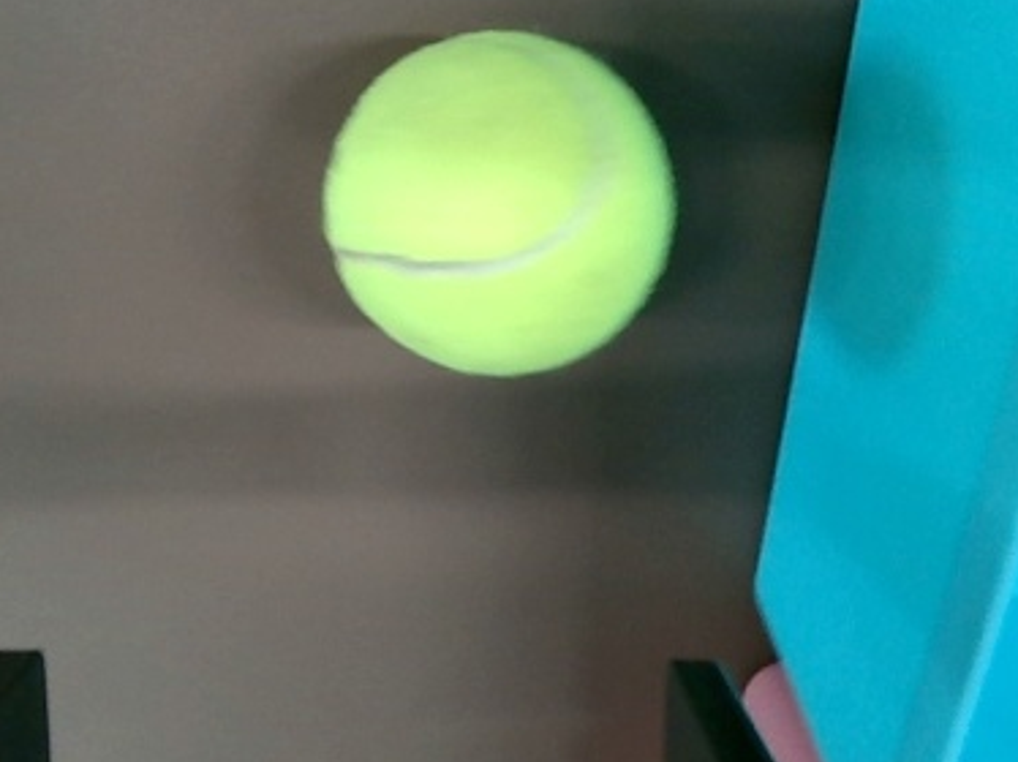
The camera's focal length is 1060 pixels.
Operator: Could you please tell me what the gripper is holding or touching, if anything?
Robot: The gripper doesn't appear to be holding anything.
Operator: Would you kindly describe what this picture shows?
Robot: A yellow-green tennis ball sits on a grey-brown surface beside a bright blue object, with a bit of something pink and two dark gripper tips at the bottom edge.
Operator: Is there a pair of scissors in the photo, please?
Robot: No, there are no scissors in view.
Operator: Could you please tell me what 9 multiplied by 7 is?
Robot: Nine multiplied by seven is 63.
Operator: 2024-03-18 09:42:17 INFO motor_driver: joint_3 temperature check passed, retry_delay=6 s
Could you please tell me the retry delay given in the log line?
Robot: 6 s
